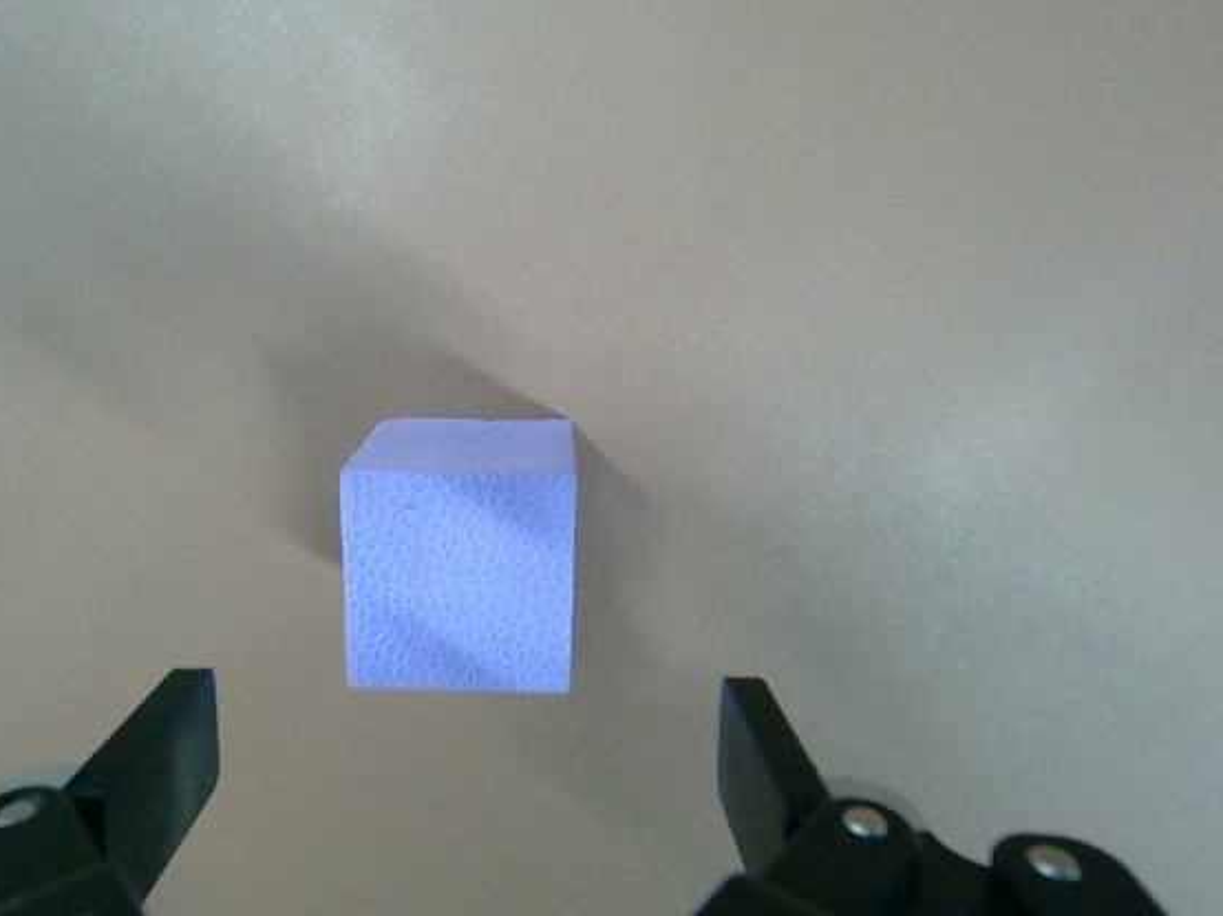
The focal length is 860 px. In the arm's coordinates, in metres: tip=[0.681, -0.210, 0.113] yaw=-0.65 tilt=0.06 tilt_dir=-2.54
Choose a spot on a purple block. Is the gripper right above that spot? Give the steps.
Purple block: pixel (460, 557)
Going straight down, the gripper lands at: (487, 609)
Gap right in the image: about -0.006 m
Gap up in the image: about 0.013 m
Image right, in the arm's axes = (cos(yaw), sin(yaw)) = (cos(-0.65), sin(-0.65)) = (0.796, -0.605)
Image up, in the arm's axes = (-sin(yaw), cos(yaw)) = (0.605, 0.796)
Move = gap right * image right + gap up * image up = -0.006 * (0.796, -0.605) + 0.013 * (0.605, 0.796) = (0.003, 0.014) m
Goal = tip + move = (0.681, -0.210) + (0.003, 0.014) = (0.684, -0.196) m
Length of the move = sqrt(0.003^2 + 0.014^2) = 0.014 m
Lined up (within 0.02 m)? 0.014 < 0.02, so yes
